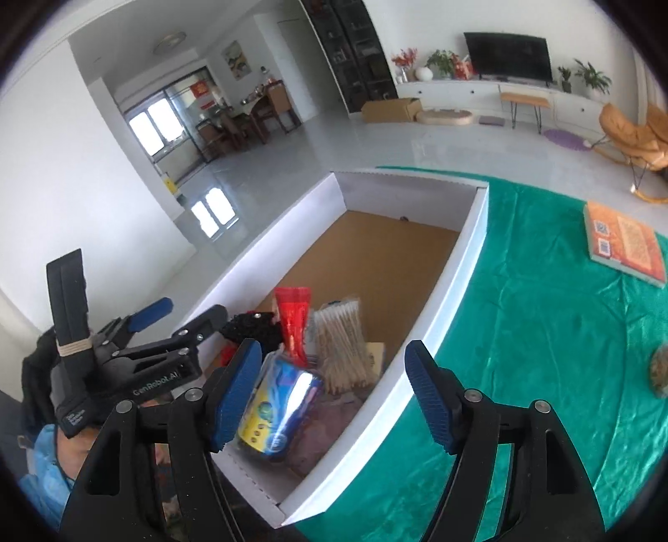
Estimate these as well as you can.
[request] How much farther from the camera is the spot at (283, 117) than the spot at (423, 124)?
a) 3.00 meters
b) 1.39 meters
[reply] b
[request] How much farther from the camera is the spot at (429, 125) than the spot at (334, 435)?
a) 1.80 meters
b) 0.83 meters
c) 0.38 meters
d) 3.90 meters
[reply] a
[request] How much farther from the camera is the spot at (359, 87) than the spot at (180, 269)?
a) 0.45 meters
b) 0.69 meters
[reply] b
[request] Next, the distance between the spot at (429, 125) and the spot at (423, 124).
a) 0.08 meters
b) 0.05 meters
[reply] a
[request] Is the spot at (406, 287) less than 0.2 meters from the camera?
a) No
b) Yes
[reply] a
[request] How far is it from the spot at (180, 269) over to the spot at (359, 87)?
a) 1.35 meters
b) 2.80 meters
[reply] b
